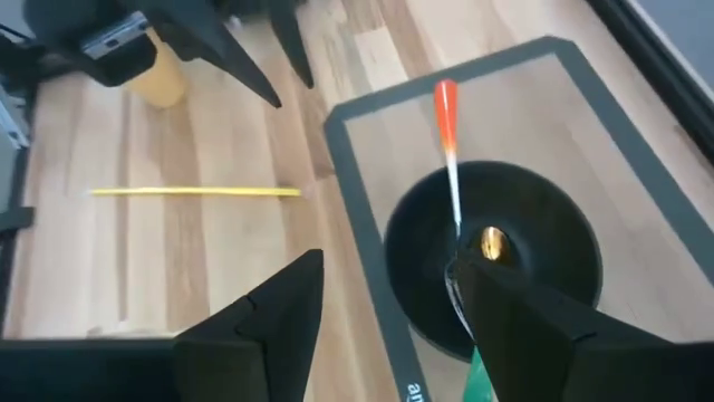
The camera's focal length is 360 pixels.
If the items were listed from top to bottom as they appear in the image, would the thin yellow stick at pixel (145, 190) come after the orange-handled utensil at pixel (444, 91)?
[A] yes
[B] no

A

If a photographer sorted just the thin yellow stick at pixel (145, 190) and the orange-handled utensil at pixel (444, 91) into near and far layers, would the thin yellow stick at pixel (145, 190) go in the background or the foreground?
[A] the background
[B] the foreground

A

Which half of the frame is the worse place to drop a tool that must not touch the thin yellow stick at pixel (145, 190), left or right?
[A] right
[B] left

B

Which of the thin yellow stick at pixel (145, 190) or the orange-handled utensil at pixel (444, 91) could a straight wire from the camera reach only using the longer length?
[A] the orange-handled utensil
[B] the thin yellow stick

B

